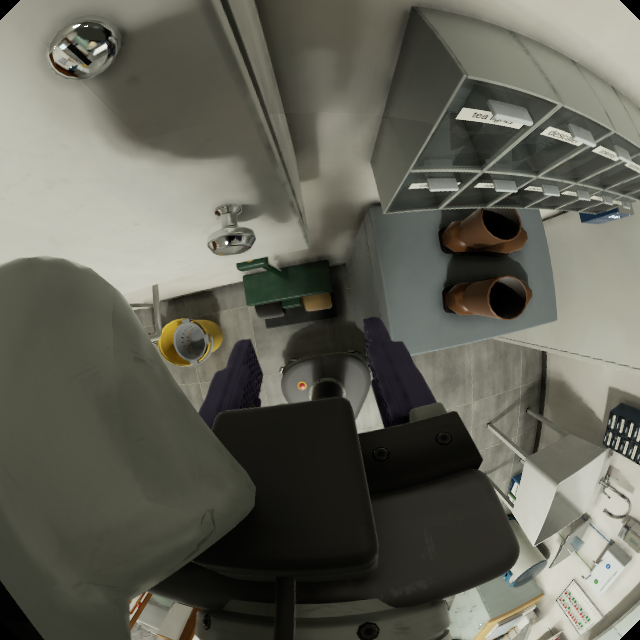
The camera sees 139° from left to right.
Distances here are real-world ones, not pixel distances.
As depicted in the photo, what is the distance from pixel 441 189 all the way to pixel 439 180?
0.039 feet

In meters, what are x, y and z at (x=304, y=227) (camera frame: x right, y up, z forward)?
(-0.017, 0.104, 0.285)

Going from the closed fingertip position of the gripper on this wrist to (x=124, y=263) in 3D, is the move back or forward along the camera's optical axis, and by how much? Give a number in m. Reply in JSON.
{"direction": "forward", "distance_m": 0.057}

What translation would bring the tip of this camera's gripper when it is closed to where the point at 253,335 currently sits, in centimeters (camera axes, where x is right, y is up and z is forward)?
(-41.4, -8.1, 147.4)

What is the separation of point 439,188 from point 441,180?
12mm

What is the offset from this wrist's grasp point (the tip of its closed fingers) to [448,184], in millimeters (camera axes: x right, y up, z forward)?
(158, 177, 101)

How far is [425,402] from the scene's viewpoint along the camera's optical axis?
0.09m

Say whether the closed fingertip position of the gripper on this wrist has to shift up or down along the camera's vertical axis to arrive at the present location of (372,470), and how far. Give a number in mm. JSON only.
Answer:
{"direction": "down", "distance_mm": 20}

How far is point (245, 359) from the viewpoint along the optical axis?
0.446 ft

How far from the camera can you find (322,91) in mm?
208

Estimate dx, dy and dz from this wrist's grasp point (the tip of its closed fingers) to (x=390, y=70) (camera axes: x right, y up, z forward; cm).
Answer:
(7.8, 27.1, 1.9)

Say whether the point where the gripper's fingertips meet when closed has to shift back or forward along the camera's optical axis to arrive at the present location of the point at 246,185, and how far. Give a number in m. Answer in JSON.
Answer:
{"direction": "back", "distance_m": 0.019}

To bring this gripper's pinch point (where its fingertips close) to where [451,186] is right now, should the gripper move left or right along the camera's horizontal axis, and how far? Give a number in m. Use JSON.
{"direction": "right", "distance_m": 0.161}

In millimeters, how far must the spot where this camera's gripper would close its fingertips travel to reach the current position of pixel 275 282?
1144

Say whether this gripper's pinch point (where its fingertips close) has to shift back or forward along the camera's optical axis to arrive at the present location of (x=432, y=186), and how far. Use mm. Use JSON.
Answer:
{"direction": "forward", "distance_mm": 102}

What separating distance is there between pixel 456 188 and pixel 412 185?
55mm

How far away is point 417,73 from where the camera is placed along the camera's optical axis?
141mm

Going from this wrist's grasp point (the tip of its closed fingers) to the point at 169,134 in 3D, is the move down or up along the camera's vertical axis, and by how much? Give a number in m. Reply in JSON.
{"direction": "up", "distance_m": 0.091}

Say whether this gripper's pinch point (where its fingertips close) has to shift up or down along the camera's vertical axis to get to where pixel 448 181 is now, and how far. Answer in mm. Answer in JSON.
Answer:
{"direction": "up", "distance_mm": 181}

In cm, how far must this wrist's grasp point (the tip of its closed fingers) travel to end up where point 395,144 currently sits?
25.7
